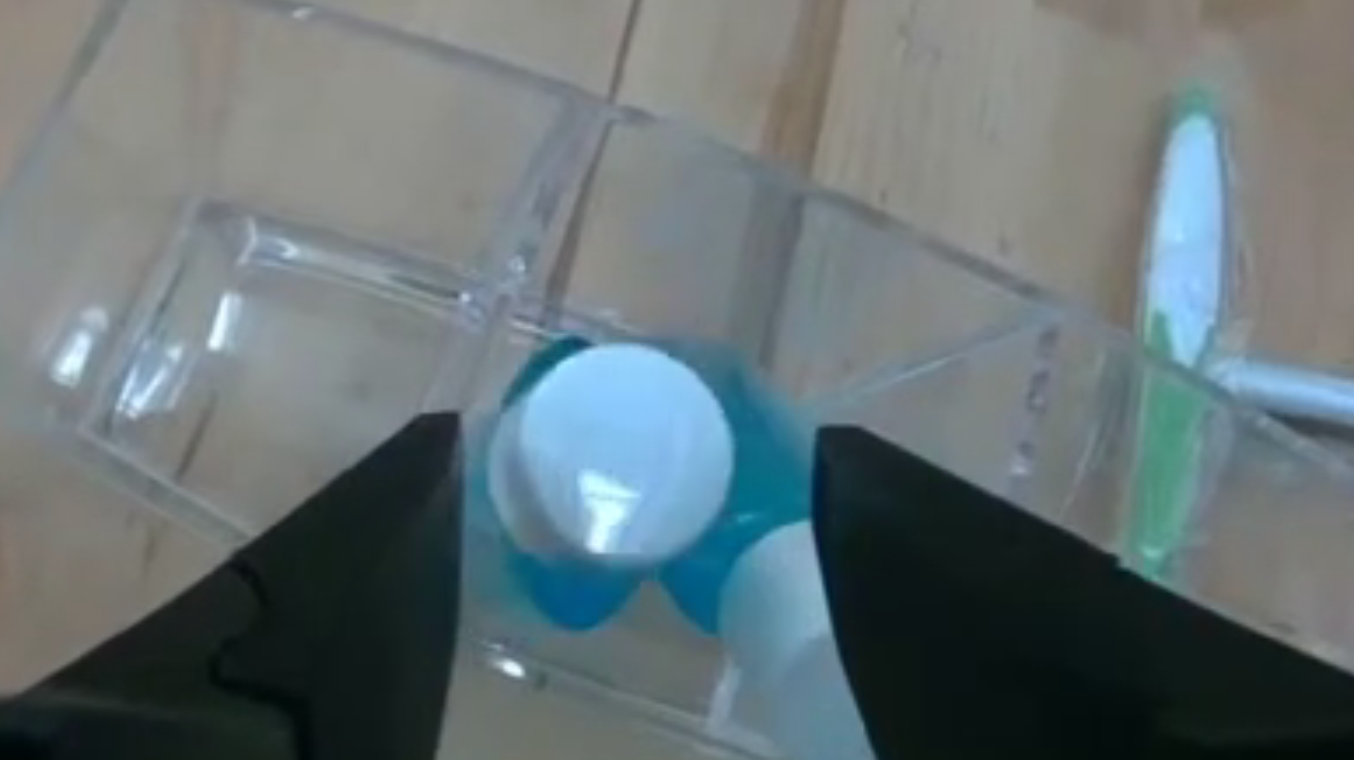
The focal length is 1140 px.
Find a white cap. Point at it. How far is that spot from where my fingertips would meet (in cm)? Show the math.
Where the fingertips would meet: pixel (643, 468), depth ≈ 11.0 cm
White cap: pixel (610, 457), depth ≈ 11.2 cm
Ahead = object depth − fingertip depth = 11.2 − 11.0 = 0.2 cm
Right of the fingertips ≈ -0.3 cm
Down from the fingertips ≈ -0.1 cm
Straight-line distance = √(ahead² + right² + down²) = √(0.2² + (-0.3)² + (-0.1)²) = 0.4 cm
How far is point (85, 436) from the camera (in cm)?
19.3
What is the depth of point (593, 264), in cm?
21.9
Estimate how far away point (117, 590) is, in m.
0.19
